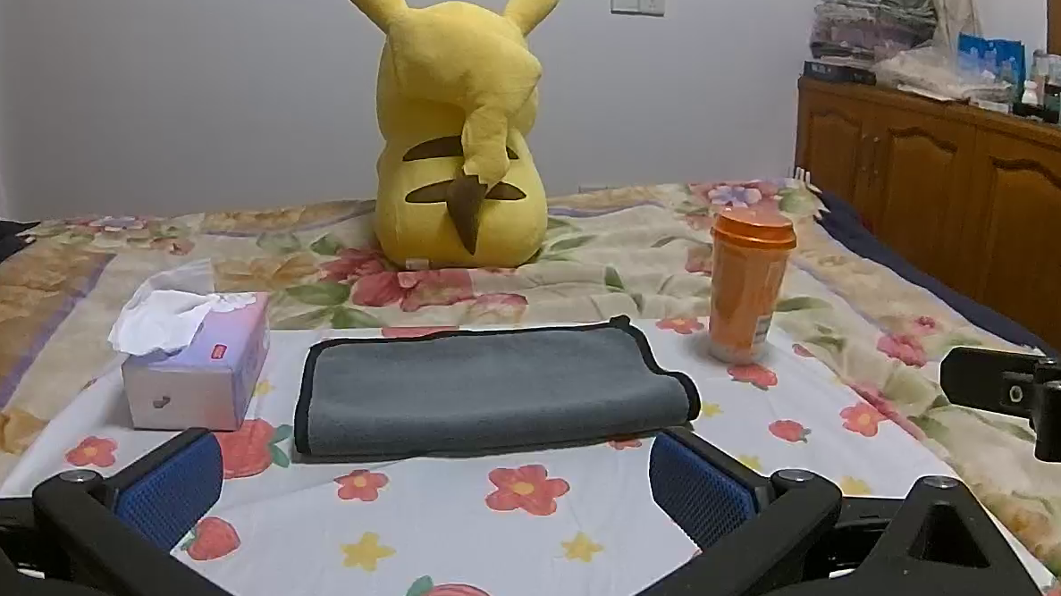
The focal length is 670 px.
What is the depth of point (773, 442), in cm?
44.8
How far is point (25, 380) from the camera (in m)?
0.54
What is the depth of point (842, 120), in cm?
165.9
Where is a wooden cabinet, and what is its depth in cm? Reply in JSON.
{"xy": [972, 189], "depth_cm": 116.9}
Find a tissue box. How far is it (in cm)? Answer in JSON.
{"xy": [197, 366], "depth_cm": 45.7}
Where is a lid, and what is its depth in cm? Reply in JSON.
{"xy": [753, 229], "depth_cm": 53.1}
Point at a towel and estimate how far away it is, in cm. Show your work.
Pixel: (487, 390)
Endpoints: (296, 406), (688, 376)
Apparent size = sqrt((688 - 296)^2 + (406 - 376)^2) = 393 px
Physical size: about 29.7 cm
Depth = focal length * physical size / apparent size = 670 * 29.7 / 393 = 50.6 cm
